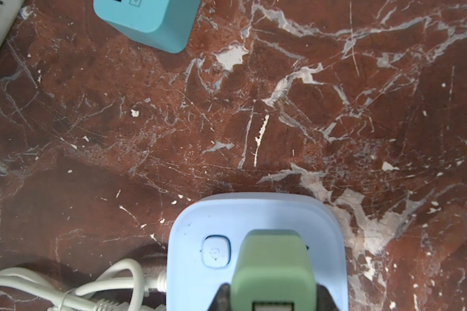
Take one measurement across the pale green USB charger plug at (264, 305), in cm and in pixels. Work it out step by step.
Real size: about 2.5 cm
Edge pixels: (229, 305), (316, 305)
Size in the image = 316 - 229 = 87 px
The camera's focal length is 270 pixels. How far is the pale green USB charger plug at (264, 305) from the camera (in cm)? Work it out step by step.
Distance = focal length * real size / size in the image = 270 * 2.5 / 87 = 7.8 cm
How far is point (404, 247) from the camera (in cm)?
15.9
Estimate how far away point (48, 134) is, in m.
0.204
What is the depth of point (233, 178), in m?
0.178
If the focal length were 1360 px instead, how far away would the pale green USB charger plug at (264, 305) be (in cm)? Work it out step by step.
Distance = focal length * real size / size in the image = 1360 * 2.5 / 87 = 39.1 cm
